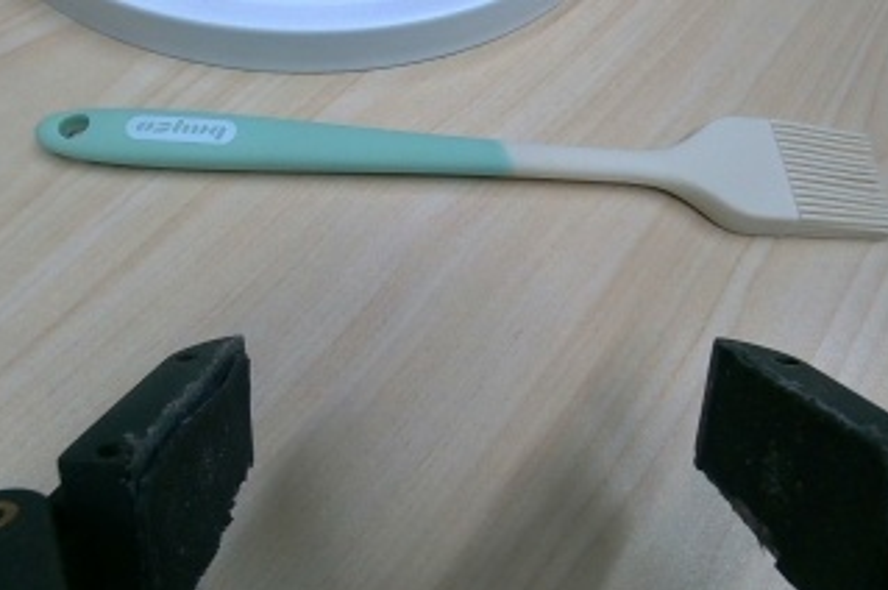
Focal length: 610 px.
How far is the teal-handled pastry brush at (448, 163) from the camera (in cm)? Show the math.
Physical size ≈ 20.0 cm
Edges: (45, 148), (879, 181)
Size in pixels = √((879 - 45)² + (181 - 148)²) = 835 px
Distance from the camera = focal length · physical size / size in pixels = 610 · 20.0 / 835 = 14.6 cm
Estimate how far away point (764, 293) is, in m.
0.139
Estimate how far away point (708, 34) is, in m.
0.175
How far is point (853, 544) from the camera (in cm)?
6.7
